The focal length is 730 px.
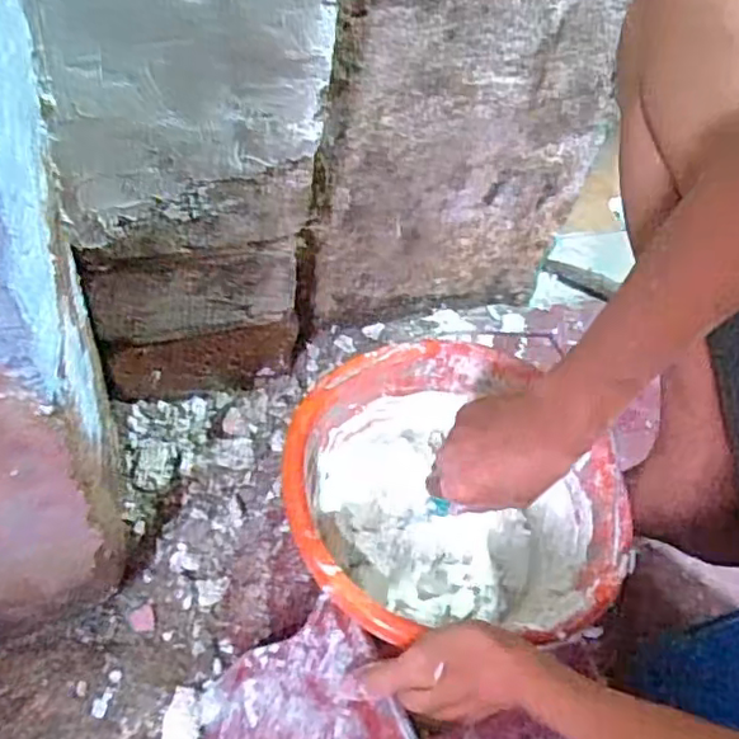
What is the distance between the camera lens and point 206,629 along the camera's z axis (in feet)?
1.924

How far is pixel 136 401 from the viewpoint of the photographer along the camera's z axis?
26.79 inches

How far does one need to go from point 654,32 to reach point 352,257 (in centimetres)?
32.3

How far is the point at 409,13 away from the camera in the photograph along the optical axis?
1.638 feet

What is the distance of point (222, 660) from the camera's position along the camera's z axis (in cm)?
57.4

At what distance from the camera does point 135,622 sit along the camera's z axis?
0.582 meters

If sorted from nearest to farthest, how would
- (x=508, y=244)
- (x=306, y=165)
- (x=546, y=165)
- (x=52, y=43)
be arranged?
(x=52, y=43) → (x=306, y=165) → (x=546, y=165) → (x=508, y=244)

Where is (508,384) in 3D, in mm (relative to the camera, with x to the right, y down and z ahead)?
(113, 12, 596)

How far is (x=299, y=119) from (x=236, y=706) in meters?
0.406

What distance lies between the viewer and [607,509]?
53.3cm

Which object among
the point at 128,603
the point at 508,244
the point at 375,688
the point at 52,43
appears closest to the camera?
the point at 52,43

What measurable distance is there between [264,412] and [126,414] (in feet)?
0.414

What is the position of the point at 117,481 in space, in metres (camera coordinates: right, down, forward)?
(-0.220, 0.098, 0.639)

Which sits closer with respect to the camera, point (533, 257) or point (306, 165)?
point (306, 165)

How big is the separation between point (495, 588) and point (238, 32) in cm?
43.3

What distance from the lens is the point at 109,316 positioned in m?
0.580

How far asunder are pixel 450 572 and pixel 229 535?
0.199 meters

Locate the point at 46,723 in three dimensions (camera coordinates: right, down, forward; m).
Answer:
(-0.234, 0.257, 0.532)

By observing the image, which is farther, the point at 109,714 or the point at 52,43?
the point at 109,714

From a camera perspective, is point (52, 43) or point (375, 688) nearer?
point (52, 43)

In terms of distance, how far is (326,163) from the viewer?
0.589m

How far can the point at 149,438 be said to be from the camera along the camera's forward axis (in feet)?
2.191
